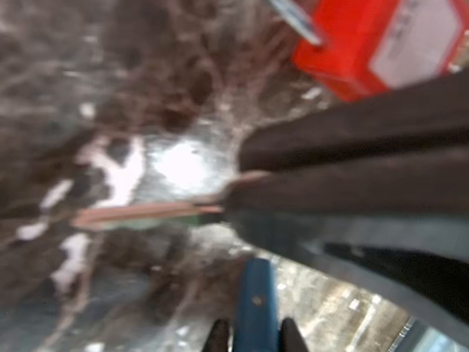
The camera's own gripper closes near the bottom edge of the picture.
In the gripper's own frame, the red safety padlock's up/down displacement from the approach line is 3.2 inches up.
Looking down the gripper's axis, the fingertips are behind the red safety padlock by 0.6 inches.
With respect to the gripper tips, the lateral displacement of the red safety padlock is 1.3 inches right.
